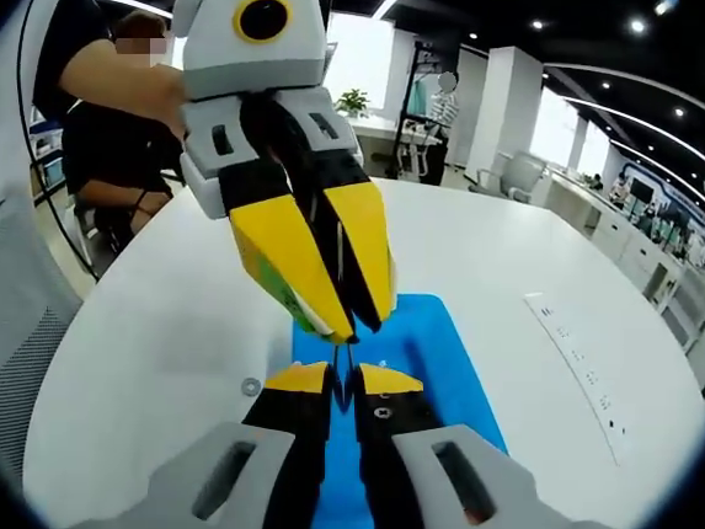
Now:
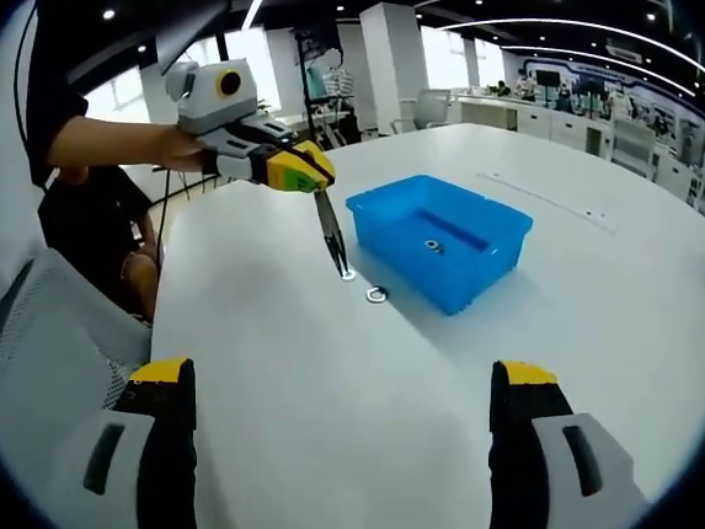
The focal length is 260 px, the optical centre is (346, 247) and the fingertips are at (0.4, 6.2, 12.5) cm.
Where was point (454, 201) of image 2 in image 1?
[446, 354]
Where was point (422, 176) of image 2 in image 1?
[437, 296]
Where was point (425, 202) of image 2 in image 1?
[422, 331]
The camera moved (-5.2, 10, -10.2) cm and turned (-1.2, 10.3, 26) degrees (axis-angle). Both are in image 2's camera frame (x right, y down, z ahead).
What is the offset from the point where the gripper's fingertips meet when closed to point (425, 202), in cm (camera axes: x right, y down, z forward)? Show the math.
In image 1: (422, 331)
Lens distortion: small
With the camera's turn undone = (422, 331) rotated by (1.2, -10.3, -26) degrees = (401, 292)
Disparity in y = 292 − 202 = 90 px
Pixels from centre = 292 − 247 = 45 px
Depth = (focal length × move down − pixels from centre × move ahead) / disparity = (260 × 10 − 45 × (-10.2)) / 90 = (2600 − (-459)) / 90 = 3059 / 90 = 34.0 cm
Right of the camera ≈ 10.8 cm
Down from the camera ≈ -6.2 cm
From the fingertips = (right, down, depth) − fingertips = (10.8, -6.2, 34.0) − (0.4, 6.2, 12.5) = (10.4, -12.4, 21.5) cm
Between the fingers? no
